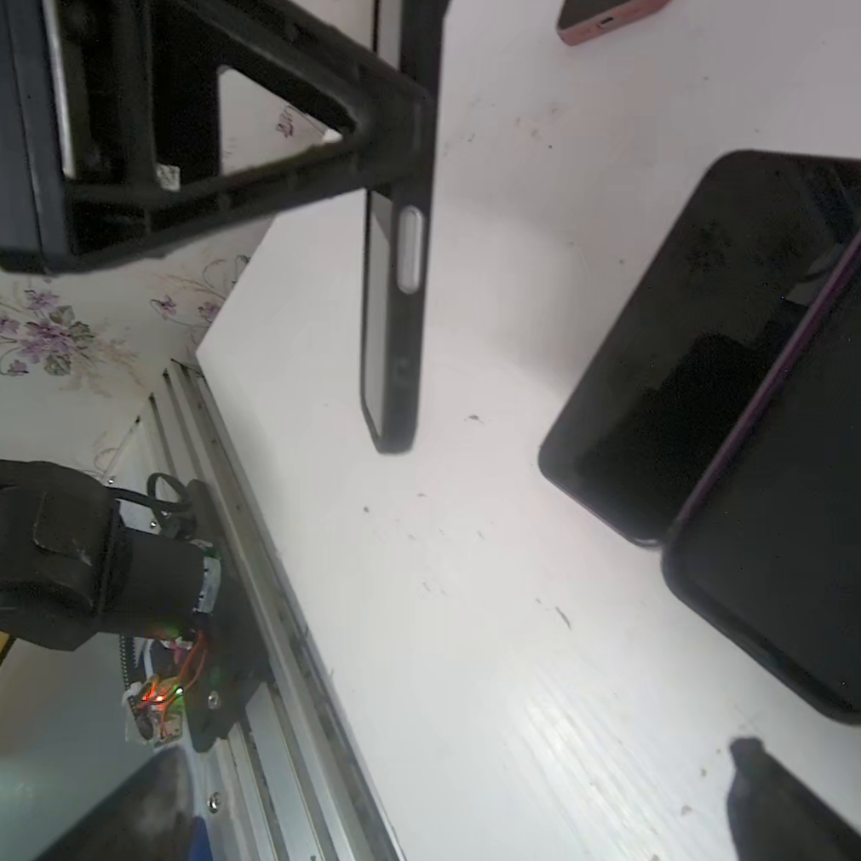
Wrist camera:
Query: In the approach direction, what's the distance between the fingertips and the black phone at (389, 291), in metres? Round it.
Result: 0.09 metres
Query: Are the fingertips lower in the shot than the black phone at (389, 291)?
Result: yes
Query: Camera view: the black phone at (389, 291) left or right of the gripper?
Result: left
